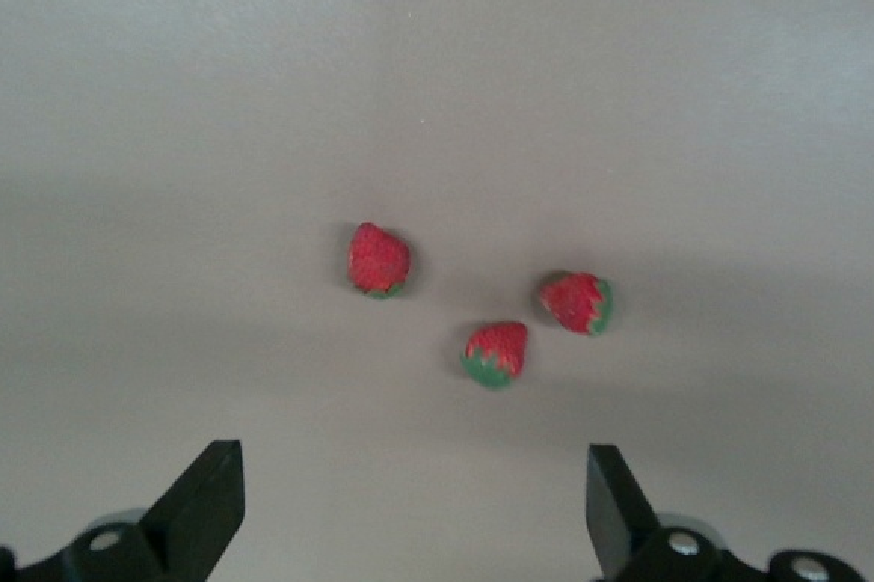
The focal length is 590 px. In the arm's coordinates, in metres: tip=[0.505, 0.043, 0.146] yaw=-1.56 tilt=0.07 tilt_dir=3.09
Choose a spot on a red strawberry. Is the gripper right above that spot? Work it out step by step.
Red strawberry: at (376, 255)
Where the gripper would land: (437, 304)
Offset right in the picture ≈ -0.028 m
Offset up in the picture ≈ 0.031 m
Picture right, in the arm's axes = (cos(yaw), sin(yaw)) = (cos(-1.56), sin(-1.56)) = (0.011, -1.000)
Picture up, in the arm's axes = (-sin(yaw), cos(yaw)) = (1.000, 0.011)
Move = offset right × picture right + offset up × picture up = -0.028 × (0.011, -1.000) + 0.031 × (1.000, 0.011) = (0.031, 0.028) m
New position = tip + move = (0.505, 0.043) + (0.031, 0.028) = (0.536, 0.071) m
Length of the move = √(0.031² + 0.028²) = 0.042 m
Lined up (within 0.02 m)? 0.042 ≥ 0.02, so no
